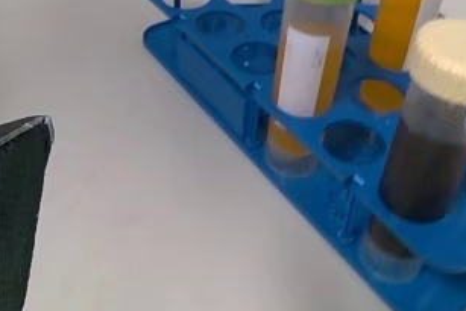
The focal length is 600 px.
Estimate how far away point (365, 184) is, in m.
0.24
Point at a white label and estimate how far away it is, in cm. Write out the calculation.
Pixel: (307, 50)
Edges: (283, 69), (320, 77)
Apparent size = sqrt((320 - 283)^2 + (77 - 69)^2) = 38 px
Physical size ≈ 1.6 cm
Depth = focal length * physical size / apparent size = 600 * 1.6 / 38 = 25.3 cm
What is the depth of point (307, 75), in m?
0.26
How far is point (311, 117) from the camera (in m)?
0.27
